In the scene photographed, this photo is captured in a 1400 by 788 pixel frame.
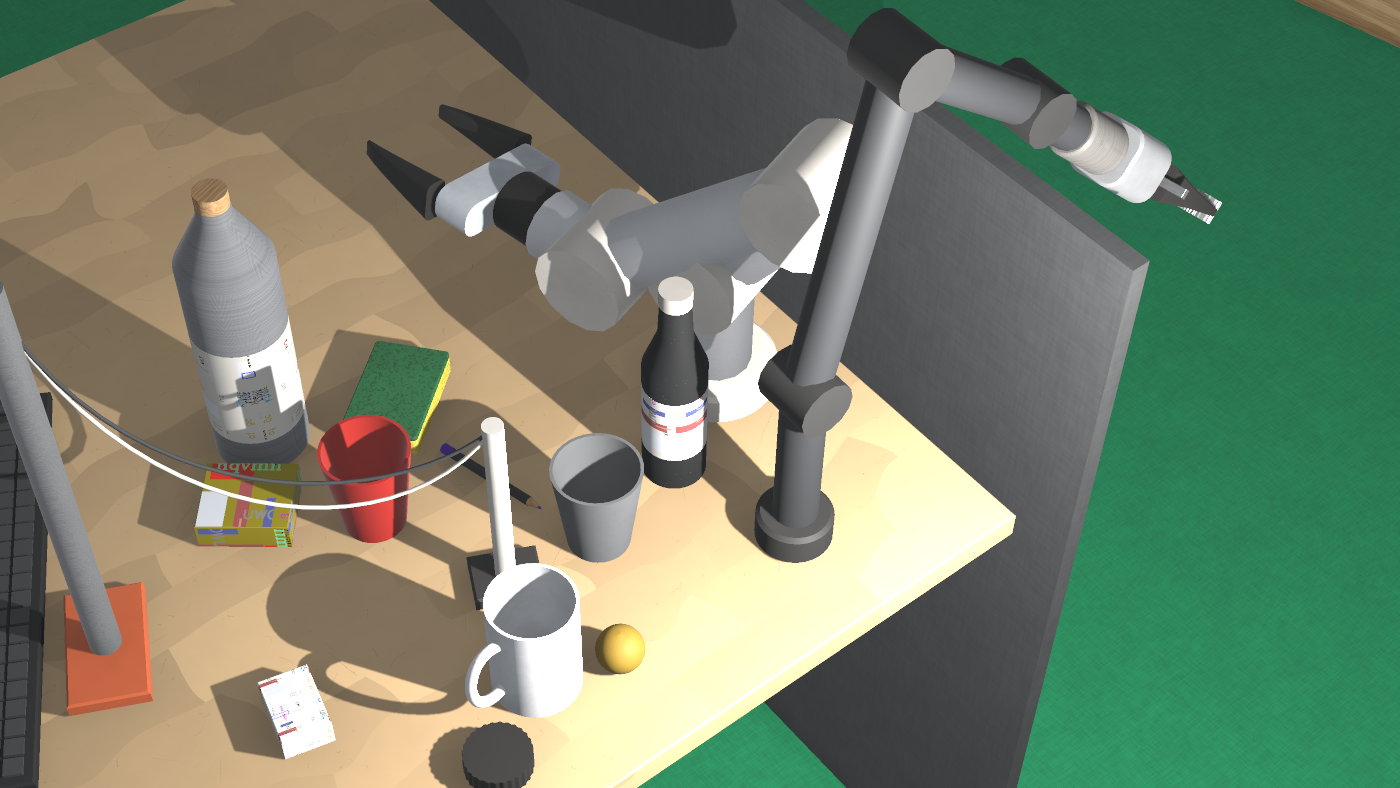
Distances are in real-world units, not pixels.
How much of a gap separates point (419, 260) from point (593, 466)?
0.378 m

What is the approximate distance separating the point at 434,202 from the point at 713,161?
372mm

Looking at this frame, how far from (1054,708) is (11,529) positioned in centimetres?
146.4

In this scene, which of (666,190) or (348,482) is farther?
(666,190)

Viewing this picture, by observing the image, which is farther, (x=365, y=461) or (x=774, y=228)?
(x=365, y=461)

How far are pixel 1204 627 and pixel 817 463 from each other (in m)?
1.269

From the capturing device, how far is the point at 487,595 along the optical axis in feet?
5.438

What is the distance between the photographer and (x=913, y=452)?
1.913 m

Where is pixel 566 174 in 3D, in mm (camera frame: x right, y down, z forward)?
(-142, -234, 2165)

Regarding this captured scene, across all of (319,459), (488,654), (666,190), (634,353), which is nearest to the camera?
(488,654)

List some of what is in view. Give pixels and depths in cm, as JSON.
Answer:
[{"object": "pencil", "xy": [480, 472], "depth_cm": 187.7}, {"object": "mug", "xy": [530, 663], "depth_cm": 165.1}]

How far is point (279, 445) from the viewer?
1.868m

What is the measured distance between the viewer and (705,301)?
1.820 m

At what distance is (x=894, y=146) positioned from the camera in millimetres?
1521

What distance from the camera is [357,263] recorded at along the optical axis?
6.791ft

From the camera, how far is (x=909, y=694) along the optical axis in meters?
2.381

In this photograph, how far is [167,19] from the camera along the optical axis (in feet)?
7.646

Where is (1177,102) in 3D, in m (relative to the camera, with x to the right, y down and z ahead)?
(0.844, -0.515, 3.592)
